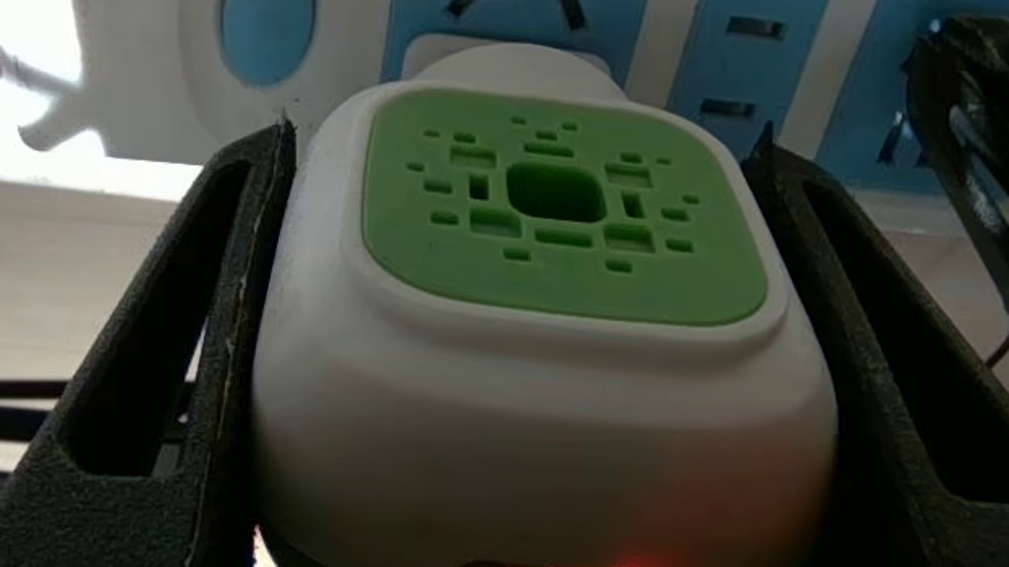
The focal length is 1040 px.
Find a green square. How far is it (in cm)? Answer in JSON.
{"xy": [546, 206], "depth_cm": 9.3}
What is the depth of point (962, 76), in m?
0.155
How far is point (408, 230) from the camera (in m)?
0.083
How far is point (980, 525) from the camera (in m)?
0.069
